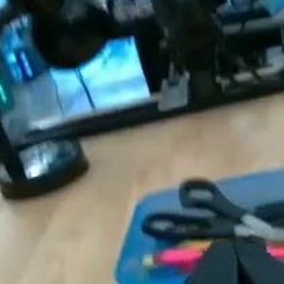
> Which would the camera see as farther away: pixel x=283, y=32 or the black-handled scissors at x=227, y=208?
Pixel x=283, y=32 is more distant.
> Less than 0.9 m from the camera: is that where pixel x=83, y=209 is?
yes
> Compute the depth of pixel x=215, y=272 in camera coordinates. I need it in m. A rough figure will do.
It's about 0.08 m away.
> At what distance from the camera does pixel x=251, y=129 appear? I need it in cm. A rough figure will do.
Looks like 60 cm.
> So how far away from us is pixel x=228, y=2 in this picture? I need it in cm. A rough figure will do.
Its depth is about 58 cm.
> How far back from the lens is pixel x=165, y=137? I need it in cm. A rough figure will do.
67 cm, roughly.
